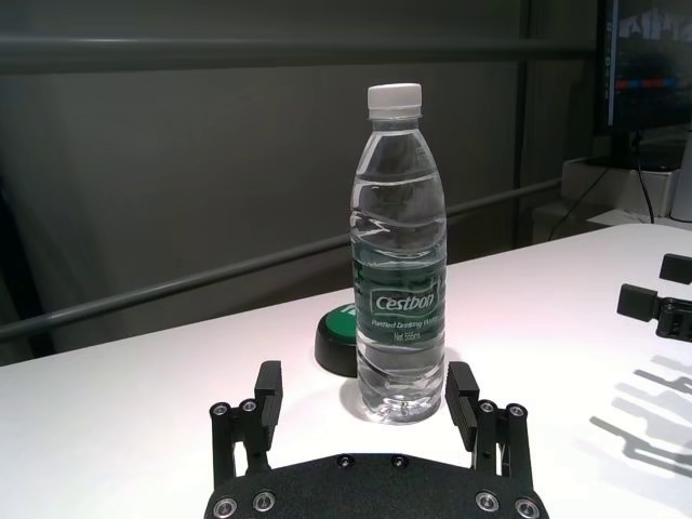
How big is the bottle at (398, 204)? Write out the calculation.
Real span ≈ 22.8 cm
Opposite edges: (398, 84), (398, 422)
Apparent span = 422 - 84 = 338 px
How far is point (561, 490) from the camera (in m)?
0.244
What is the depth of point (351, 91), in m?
0.974
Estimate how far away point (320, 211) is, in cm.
102.0
